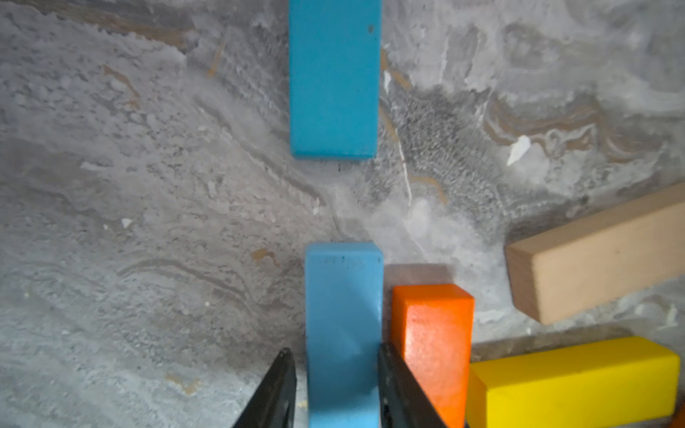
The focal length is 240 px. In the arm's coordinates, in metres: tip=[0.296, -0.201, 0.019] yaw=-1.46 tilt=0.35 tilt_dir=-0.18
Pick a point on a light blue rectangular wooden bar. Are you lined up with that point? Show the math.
Light blue rectangular wooden bar: pixel (343, 315)
Going straight down, the gripper lands at: (336, 354)
Gap right in the image: about 0.001 m
Gap up in the image: about 0.020 m
Image right, in the arm's axes = (cos(yaw), sin(yaw)) = (cos(-1.46), sin(-1.46)) = (0.111, -0.994)
Image up, in the arm's axes = (-sin(yaw), cos(yaw)) = (0.994, 0.111)
Move = gap right * image right + gap up * image up = 0.001 * (0.111, -0.994) + 0.020 * (0.994, 0.111) = (0.020, 0.001) m
New position = tip + move = (0.296, -0.201) + (0.020, 0.001) = (0.316, -0.200) m
Length of the move = sqrt(0.020^2 + 0.001^2) = 0.02002 m
Lined up (within 0.02 m)? 0.02002 >= 0.02, so no
